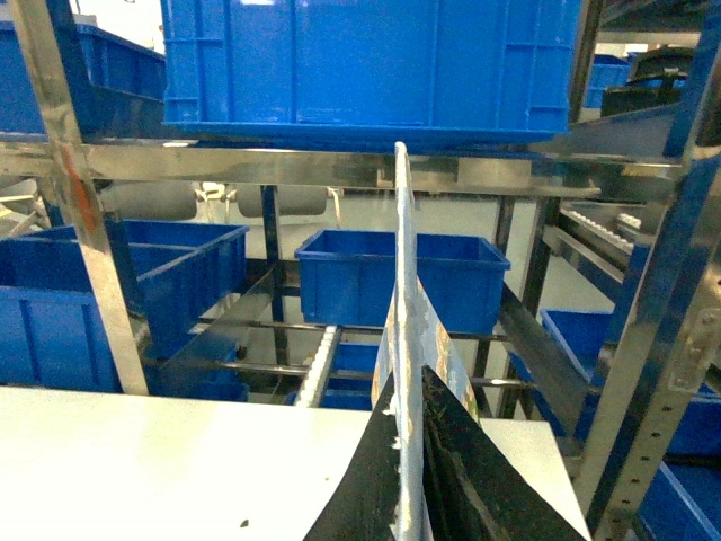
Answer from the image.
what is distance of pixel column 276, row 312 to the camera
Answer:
54.1in
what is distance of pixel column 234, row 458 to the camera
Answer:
21.4in
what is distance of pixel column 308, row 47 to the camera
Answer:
16.7in
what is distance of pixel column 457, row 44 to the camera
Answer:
16.1in
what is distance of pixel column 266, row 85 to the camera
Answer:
17.1in
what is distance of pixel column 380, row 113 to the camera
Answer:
17.1in
